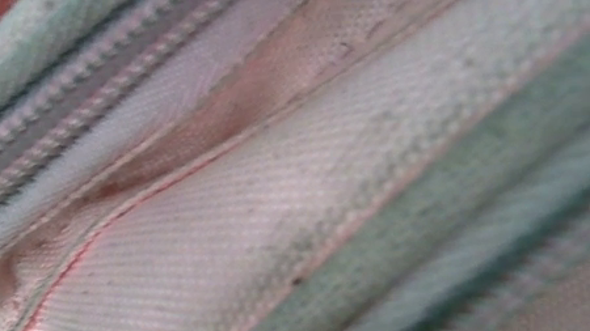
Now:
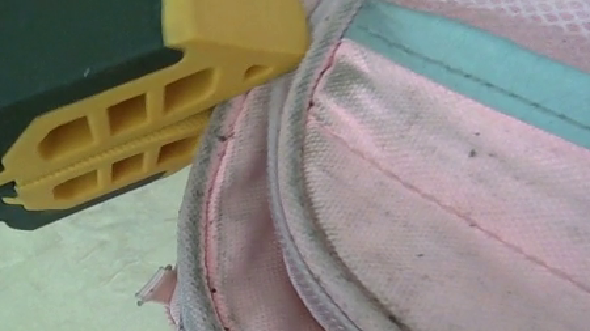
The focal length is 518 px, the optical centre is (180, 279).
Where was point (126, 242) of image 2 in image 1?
out of view
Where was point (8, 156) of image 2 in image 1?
out of view
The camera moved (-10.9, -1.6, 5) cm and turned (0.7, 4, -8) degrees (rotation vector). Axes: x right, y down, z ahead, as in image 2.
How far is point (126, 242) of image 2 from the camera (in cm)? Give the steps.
In image 1: out of view, so can't triangulate
Depth ≈ 25.7 cm
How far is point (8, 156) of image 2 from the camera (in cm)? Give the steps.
In image 1: out of view, so can't triangulate
Depth ≈ 8.0 cm
